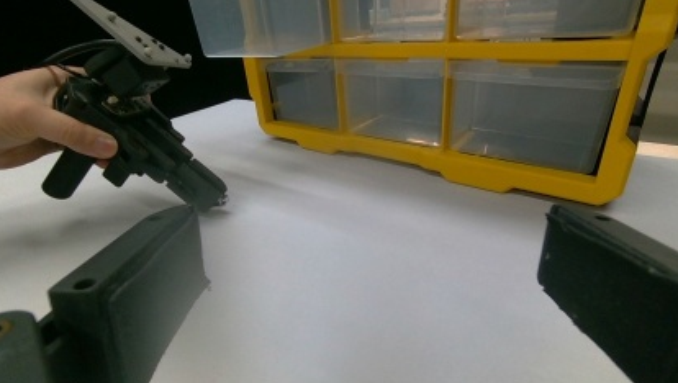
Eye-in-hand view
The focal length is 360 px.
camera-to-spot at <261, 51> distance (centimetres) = 32.2
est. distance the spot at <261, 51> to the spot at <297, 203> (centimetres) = 14.2
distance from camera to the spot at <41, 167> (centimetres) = 45.7
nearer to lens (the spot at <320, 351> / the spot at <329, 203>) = spot at <320, 351>
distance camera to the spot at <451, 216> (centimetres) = 27.9
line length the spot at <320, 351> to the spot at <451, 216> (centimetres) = 15.2
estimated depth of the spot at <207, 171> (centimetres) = 30.8
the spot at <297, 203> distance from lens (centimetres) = 31.9
